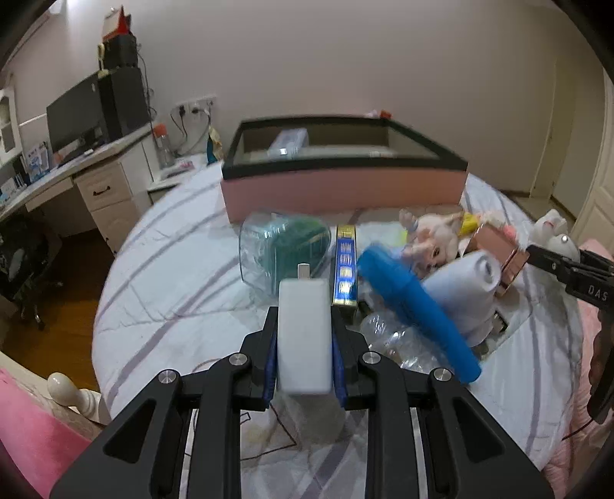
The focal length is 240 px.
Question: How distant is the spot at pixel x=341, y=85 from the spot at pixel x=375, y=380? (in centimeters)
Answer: 145 centimeters

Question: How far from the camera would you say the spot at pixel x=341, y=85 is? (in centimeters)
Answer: 110 centimeters

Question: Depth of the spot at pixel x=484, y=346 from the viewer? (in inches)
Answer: 4 inches

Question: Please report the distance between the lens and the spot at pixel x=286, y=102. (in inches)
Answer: 45 inches

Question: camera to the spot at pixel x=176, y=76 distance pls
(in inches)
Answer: 35 inches

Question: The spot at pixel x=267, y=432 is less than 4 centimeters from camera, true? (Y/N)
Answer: N

